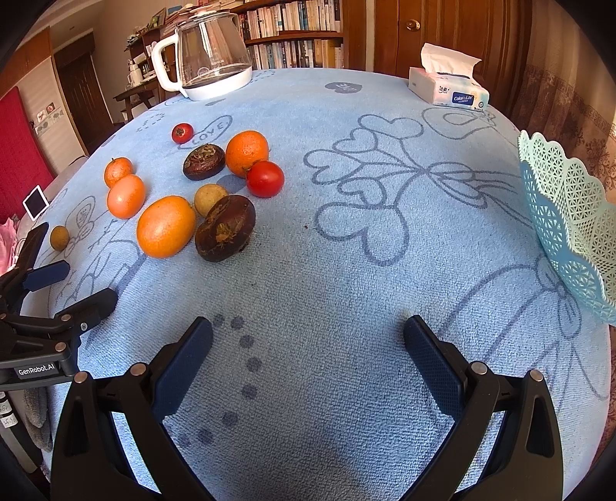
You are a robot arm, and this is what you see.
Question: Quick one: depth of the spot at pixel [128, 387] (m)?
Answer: In this image, the depth of the spot at pixel [128, 387] is roughly 0.050 m.

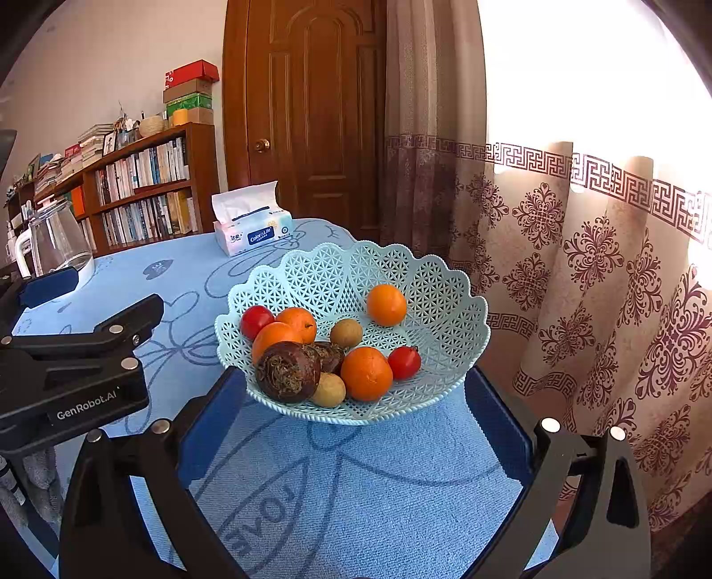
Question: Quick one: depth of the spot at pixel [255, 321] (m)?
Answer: In this image, the depth of the spot at pixel [255, 321] is roughly 0.210 m.

